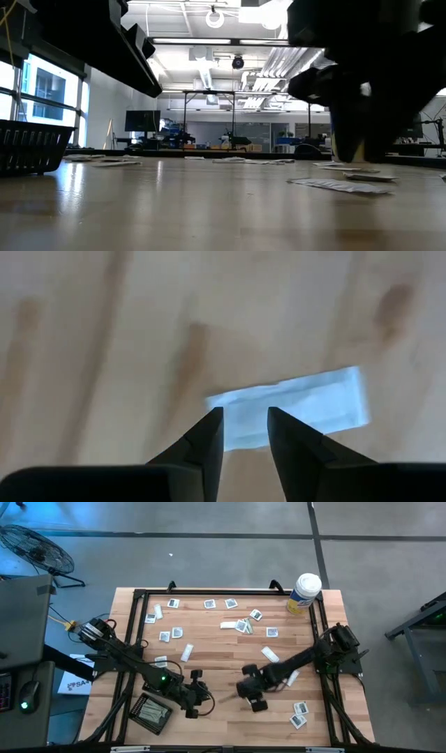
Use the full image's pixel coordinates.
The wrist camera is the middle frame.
- Do we move right or left to line up with the strip wrapper at (293, 406)?
1: left 2: right
- 2
- What is the remaining forward travel for the fingers to reach the strip wrapper at (293, 406)?
1: 5.4 cm 2: 2.6 cm 3: 11.4 cm 4: 24.0 cm
- 2
